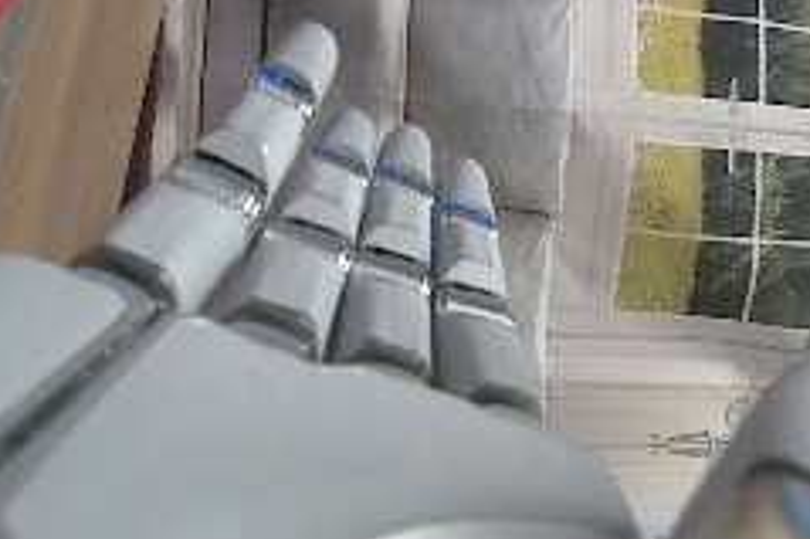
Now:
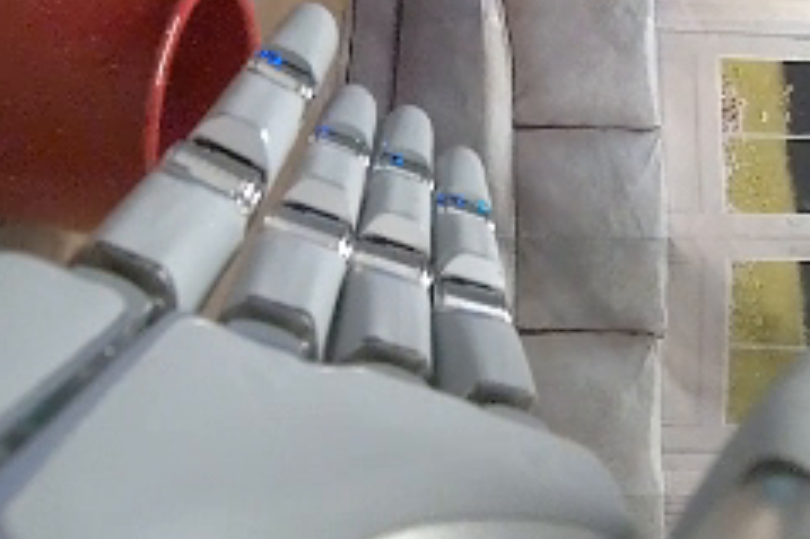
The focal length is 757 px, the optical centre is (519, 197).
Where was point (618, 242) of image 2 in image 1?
[520, 114]
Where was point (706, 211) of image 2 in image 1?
[614, 87]
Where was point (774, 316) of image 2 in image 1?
[673, 203]
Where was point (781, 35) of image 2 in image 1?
out of view
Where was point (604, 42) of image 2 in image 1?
out of view
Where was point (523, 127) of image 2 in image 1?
out of view
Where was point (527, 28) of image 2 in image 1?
out of view
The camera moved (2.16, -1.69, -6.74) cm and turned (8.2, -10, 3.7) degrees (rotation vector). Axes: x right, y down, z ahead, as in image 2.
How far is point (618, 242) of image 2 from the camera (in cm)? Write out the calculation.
In image 1: (520, 114)
Lens distortion: small
Without the rotation = (520, 114) rotated by (-8.2, 10, -3.7) degrees = (651, 218)
Disparity in x = 651 - 618 = 33 px
Pixels from centre = 651 - 519 = 132 px
Depth = (focal length * move right - pixels from centre * move ahead) / disparity = (757 * 2.16 - 132 * (-6.74)) / 33 = (1635.12 - (-889.68)) / 33 = 2524.8 / 33 = 76.5 cm
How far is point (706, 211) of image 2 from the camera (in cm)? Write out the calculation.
In image 1: (614, 87)
Lens distortion: small, but non-square pixels can throw off triangulation
Depth ~ 75.8 cm
